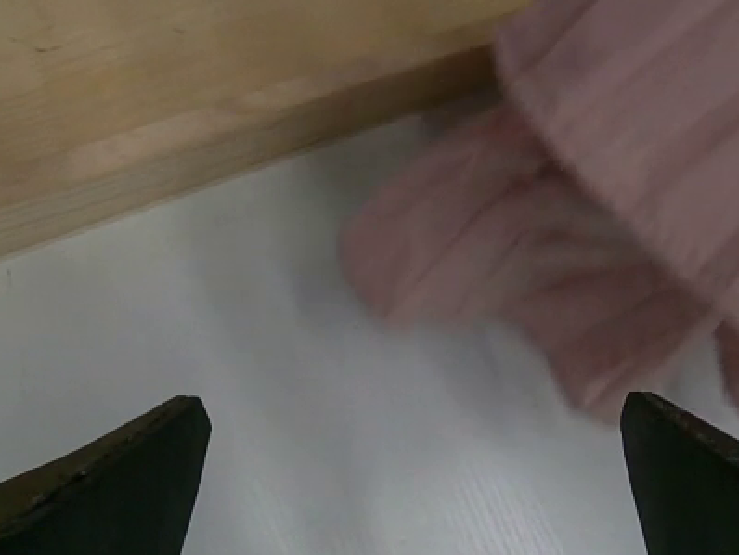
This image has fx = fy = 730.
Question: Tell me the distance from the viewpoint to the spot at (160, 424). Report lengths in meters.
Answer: 0.125

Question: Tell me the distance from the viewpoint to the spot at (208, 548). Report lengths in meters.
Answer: 0.336

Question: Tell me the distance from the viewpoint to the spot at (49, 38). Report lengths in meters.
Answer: 0.404

